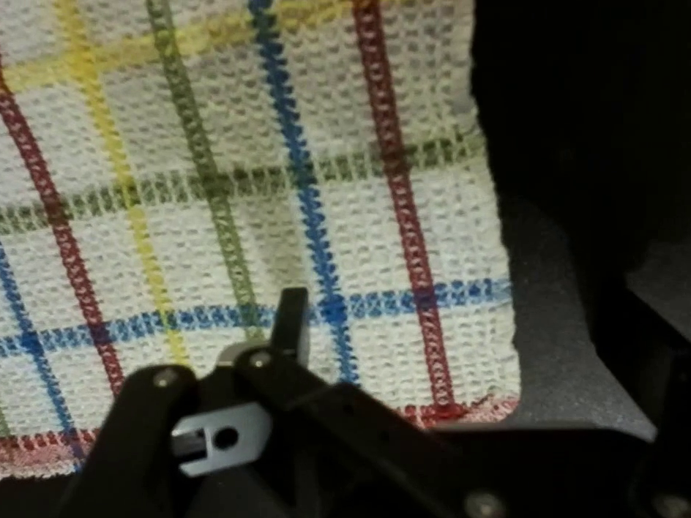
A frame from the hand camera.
(1) Along the viewing direction, how far away is the surface at (x=449, y=182)? I need it in meters. Use a full sentence.
Solution: Measured from the camera, the surface at (x=449, y=182) is 0.163 m away.
(2) Is the towel at (x=237, y=236) at less than 0.1 m from the camera?
Solution: No
(3) please estimate depth for the surface at (x=13, y=244)
I need it in meters. Use a full sentence.
Solution: The surface at (x=13, y=244) has a depth from the camera of 0.197 m.
(4) Say which is nearer to the lens: the surface at (x=338, y=402) or the surface at (x=82, y=213). Use a full sentence.
Solution: Of the surface at (x=338, y=402) and the surface at (x=82, y=213), the one in front from the camera's view is the surface at (x=338, y=402).
(5) What is the distance between the surface at (x=338, y=402) and the towel at (x=237, y=236), measured point to point? I need it in meters. Use a full sentence.
Solution: Going straight from the surface at (x=338, y=402) to the towel at (x=237, y=236) covers 0.098 m.
(6) Judging from the image, how far is the surface at (x=82, y=213) from the surface at (x=13, y=244)? I need it in meters. Use a full sentence.
Solution: The vector from the surface at (x=82, y=213) to the surface at (x=13, y=244) has a length of 0.032 m.
(7) Which is farther away in this picture, the surface at (x=114, y=158) or the surface at (x=411, y=472)? Use a full sentence.
Solution: Comparing how far the surface at (x=114, y=158) and the surface at (x=411, y=472) are from the camera, the farther is the surface at (x=114, y=158).
(8) What's the range from the camera to the surface at (x=279, y=246)? I need it in meters. Use a full sentence.
Solution: The z-distance from the camera to the surface at (x=279, y=246) is 0.178 m.
